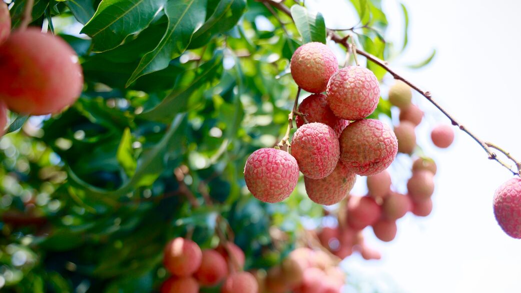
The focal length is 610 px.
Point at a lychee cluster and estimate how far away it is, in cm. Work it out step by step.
Pixel: (325, 133)
Endpoints: (277, 201), (360, 66)
Apparent size = √((360 - 277)² + (201 - 66)²) = 158 px
True size ≈ 8.7 cm
Distance = focal length · true size / apparent size = 610 · 8.7 / 158 = 33.6 cm
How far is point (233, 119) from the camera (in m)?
0.491
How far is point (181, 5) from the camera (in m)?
0.354
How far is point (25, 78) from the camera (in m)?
0.236
